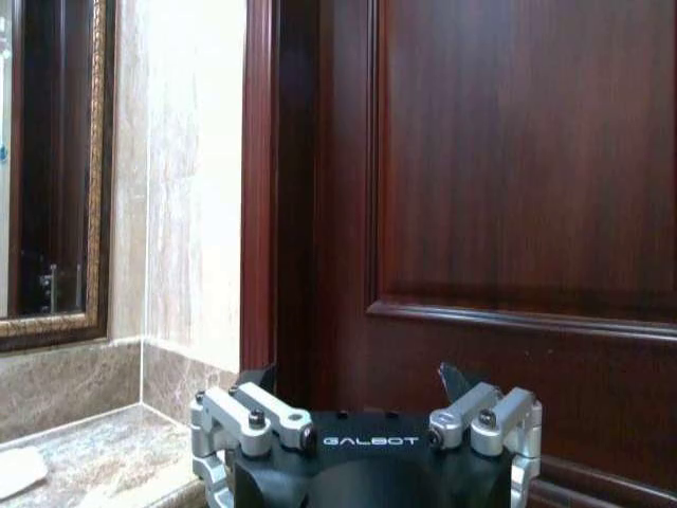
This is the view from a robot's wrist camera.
Q1. distance camera pixel (x=407, y=113)
(Unit: centimeters) Answer in JSON.
A1. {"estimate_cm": 56.4}

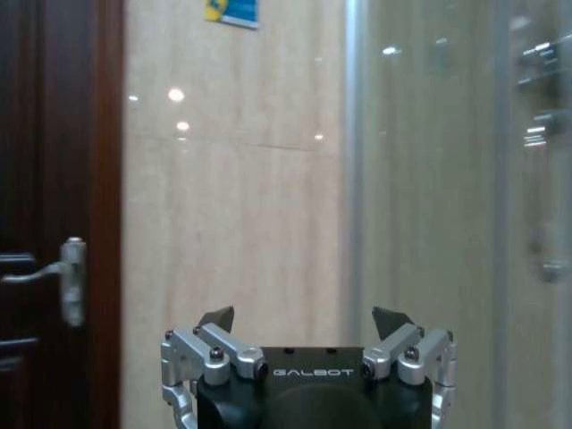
Q2. distance camera pixel (x=66, y=311)
(Unit: centimeters) Answer in JSON.
A2. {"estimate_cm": 66.1}

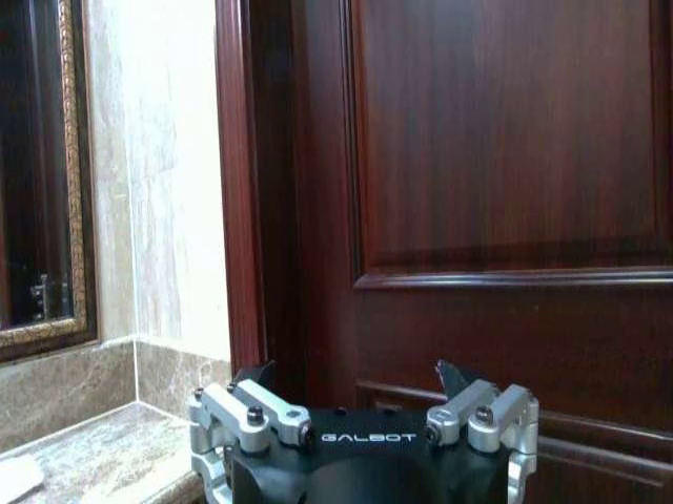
Q3. distance camera pixel (x=578, y=225)
(Unit: centimeters) Answer in JSON.
A3. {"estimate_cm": 41.4}

